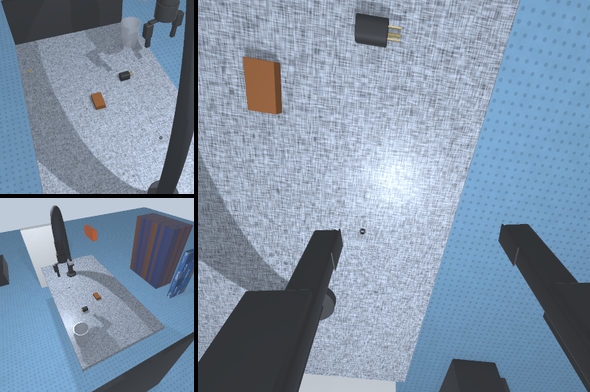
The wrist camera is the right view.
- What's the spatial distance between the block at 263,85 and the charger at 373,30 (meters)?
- approx. 0.159 meters
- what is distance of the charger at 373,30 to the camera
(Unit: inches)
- approx. 11.2 inches
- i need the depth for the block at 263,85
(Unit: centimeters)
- approx. 31.9 centimeters
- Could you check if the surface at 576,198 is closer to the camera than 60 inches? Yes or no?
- yes
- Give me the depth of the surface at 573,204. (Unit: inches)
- approx. 46.2 inches
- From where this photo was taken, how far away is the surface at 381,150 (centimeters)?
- approx. 37.7 centimeters
